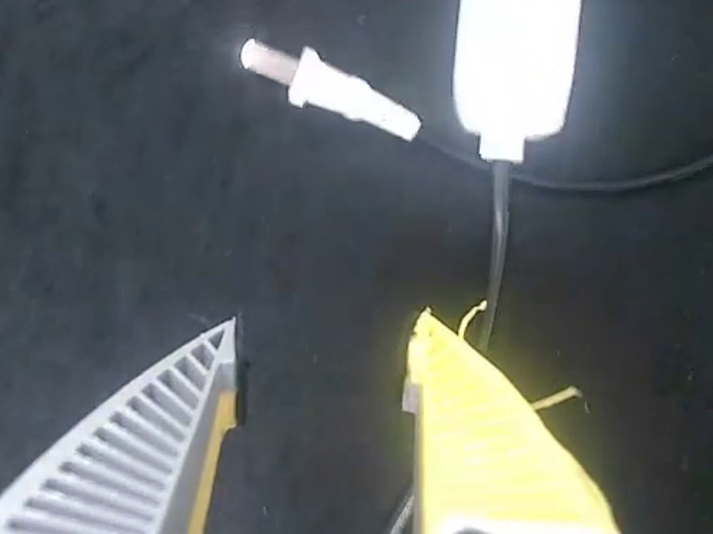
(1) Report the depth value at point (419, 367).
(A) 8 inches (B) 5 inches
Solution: B
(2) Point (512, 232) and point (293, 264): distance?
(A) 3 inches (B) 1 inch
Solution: A
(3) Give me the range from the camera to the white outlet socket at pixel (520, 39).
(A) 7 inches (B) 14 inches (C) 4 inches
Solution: A
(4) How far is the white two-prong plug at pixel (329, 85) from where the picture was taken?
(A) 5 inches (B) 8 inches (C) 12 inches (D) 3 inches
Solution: B
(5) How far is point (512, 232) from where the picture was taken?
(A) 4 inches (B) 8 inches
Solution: B
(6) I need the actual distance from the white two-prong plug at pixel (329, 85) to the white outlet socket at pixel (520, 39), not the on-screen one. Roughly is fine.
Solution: 2 inches.
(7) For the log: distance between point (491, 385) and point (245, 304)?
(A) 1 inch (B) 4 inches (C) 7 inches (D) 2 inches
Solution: B
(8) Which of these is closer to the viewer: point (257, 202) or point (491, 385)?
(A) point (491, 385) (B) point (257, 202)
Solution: A
